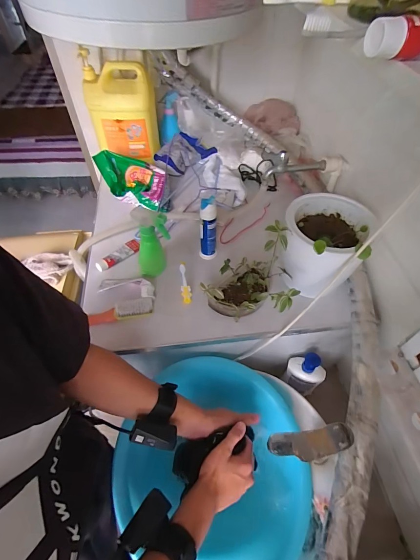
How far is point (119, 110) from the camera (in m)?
0.83
